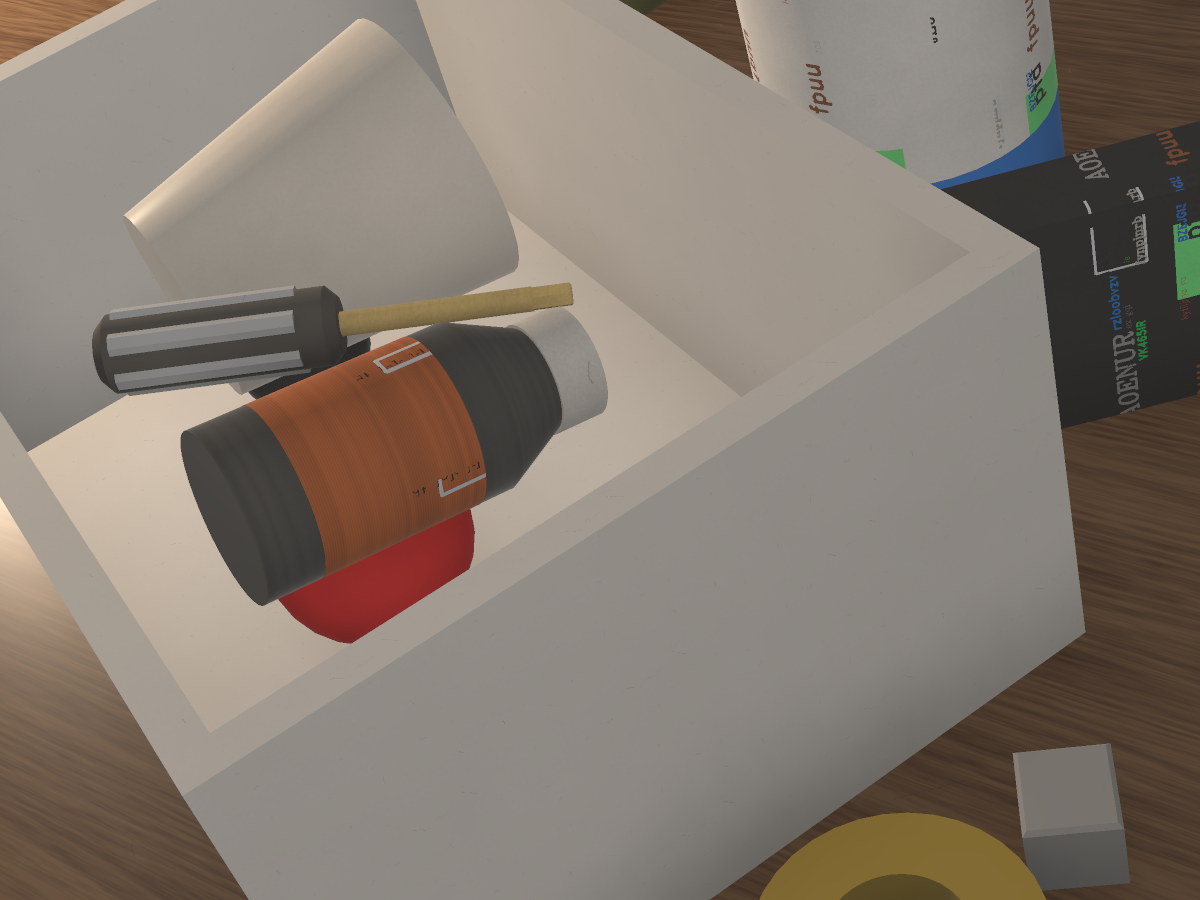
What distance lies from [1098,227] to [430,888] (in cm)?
23.2

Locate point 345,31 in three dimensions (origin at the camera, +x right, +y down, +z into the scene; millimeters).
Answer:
(-72, -118, 546)

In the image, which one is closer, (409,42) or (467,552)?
(467,552)

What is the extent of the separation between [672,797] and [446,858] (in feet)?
0.18

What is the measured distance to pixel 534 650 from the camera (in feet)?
1.23

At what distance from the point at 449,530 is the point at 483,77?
17.5 centimetres

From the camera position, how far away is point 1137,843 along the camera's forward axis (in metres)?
0.43

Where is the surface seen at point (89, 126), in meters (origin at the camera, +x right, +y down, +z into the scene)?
(-0.155, -0.098, 0.587)

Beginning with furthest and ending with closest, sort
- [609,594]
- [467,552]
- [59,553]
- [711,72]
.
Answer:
[467,552] → [711,72] → [59,553] → [609,594]

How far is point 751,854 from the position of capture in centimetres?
44.5

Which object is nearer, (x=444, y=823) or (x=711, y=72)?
(x=444, y=823)

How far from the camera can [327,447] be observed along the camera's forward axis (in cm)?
44.4

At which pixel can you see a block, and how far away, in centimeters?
(1071,817), 41.1 centimeters

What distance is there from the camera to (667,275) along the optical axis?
1.843 ft

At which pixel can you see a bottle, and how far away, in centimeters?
(386, 445), 44.9 centimeters

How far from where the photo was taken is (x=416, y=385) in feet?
1.50

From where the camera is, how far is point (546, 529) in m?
0.37

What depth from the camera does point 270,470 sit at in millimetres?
439

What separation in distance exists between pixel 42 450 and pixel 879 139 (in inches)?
11.27
